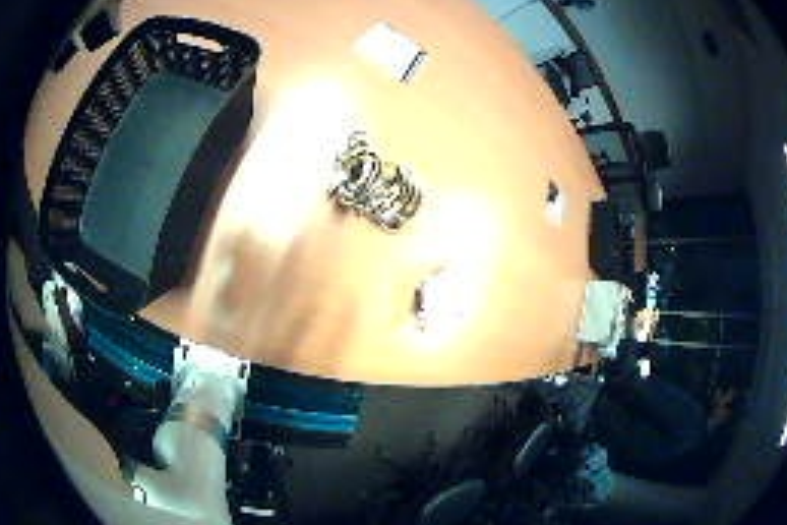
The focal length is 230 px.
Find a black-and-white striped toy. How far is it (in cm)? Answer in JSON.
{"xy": [376, 181], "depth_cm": 34.2}
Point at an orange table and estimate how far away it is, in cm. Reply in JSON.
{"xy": [269, 248], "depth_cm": 32.1}
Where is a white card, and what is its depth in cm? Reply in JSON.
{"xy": [391, 53], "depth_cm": 43.7}
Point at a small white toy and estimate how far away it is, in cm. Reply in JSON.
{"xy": [437, 303], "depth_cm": 41.5}
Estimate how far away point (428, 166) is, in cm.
48.7
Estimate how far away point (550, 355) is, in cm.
83.0
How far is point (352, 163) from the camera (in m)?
0.31
